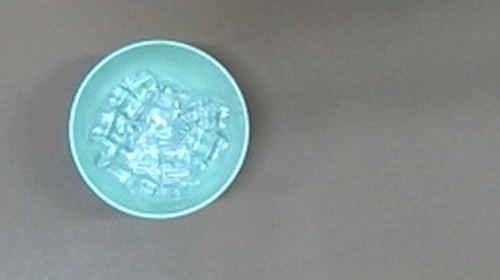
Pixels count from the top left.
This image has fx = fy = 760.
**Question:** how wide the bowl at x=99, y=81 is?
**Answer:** Approx. 138 millimetres.

